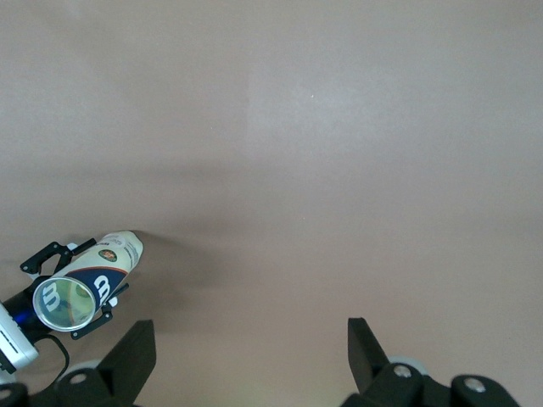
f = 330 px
Is it point (457, 66) or the can at (86, 284) that's farther from the camera? Answer in a sentence.

Seen from the camera, of point (457, 66) and the can at (86, 284) the further one is point (457, 66).

Estimate how far from the lens point (287, 19) is. Give it in centimeters. Tell me briefly.

In camera coordinates, point (287, 19) has a depth of 54.6 centimeters.

Is point (393, 126) less than 38 centimeters out from the lens?

No

Give the depth of point (381, 147) relative to the camera. Give it in centimeters. Answer in a sentence.

The estimated depth of point (381, 147) from the camera is 59.2 centimeters.

Estimate depth: point (113, 359). Give it in centimeters. Tell me briefly.

Point (113, 359) sits 11.5 centimeters from the camera.

does point (6, 273) exceed 150 centimeters in distance from the camera

No

